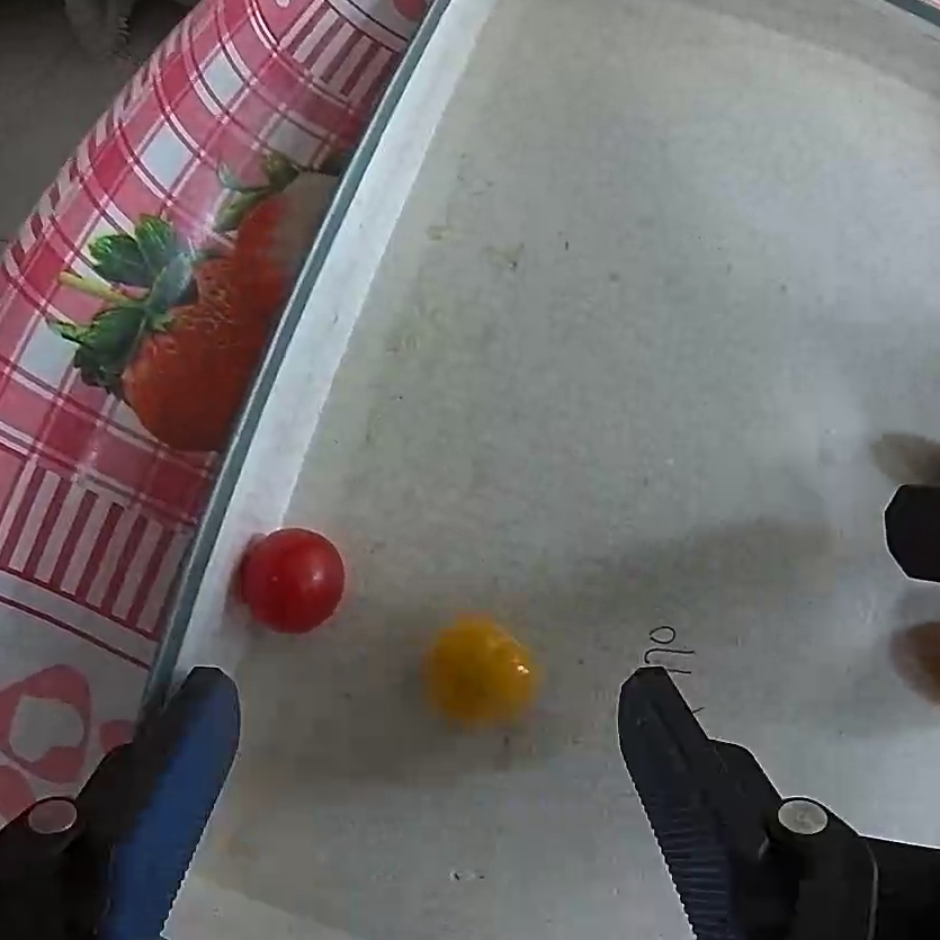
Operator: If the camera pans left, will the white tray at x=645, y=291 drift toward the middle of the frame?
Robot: no
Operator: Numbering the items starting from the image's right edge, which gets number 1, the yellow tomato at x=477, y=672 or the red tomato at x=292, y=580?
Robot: the yellow tomato
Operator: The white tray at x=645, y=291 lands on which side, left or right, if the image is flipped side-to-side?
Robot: left
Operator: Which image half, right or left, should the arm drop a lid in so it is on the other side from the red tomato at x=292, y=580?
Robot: right
